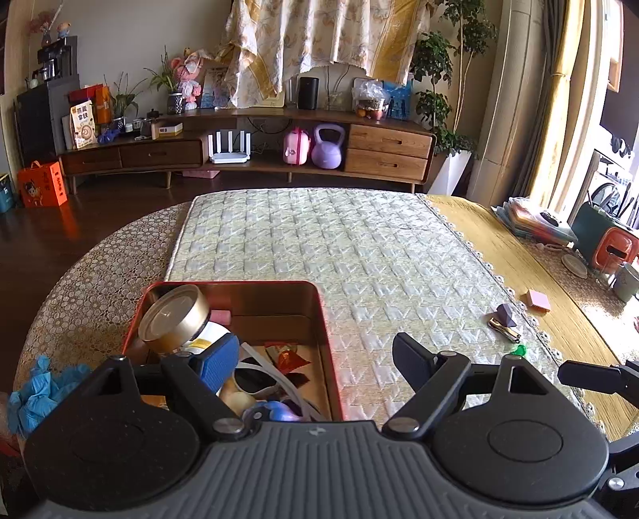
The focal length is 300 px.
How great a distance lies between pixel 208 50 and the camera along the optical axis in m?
1.400

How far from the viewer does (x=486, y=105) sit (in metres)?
1.513

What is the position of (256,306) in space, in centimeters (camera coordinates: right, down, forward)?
(-6.4, 4.3, 31.9)

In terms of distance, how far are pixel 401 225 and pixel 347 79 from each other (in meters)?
1.545

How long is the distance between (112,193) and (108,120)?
0.564 m

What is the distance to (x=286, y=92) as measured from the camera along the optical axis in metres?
1.619

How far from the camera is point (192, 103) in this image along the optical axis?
62.24 inches

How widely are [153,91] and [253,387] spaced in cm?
206.7

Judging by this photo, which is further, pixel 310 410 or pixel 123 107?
pixel 123 107

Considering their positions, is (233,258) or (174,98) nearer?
(233,258)

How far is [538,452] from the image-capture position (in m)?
0.039

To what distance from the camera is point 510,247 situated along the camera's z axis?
1.777ft

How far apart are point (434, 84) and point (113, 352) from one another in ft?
6.503

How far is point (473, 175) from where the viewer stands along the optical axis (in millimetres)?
1758

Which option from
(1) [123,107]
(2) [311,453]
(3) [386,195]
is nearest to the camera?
(2) [311,453]

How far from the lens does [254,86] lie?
60.24 inches

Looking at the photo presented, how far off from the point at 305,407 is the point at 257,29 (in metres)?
1.861

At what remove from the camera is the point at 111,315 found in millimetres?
315

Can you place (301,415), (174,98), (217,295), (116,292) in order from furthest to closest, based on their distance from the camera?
(174,98)
(116,292)
(217,295)
(301,415)

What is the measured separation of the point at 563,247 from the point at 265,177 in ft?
5.412

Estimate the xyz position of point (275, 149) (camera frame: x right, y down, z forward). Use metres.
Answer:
(-0.266, -0.761, 1.832)

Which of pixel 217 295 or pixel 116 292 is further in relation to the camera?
pixel 116 292

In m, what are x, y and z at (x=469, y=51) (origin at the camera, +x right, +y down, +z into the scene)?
(0.925, -1.294, 1.274)
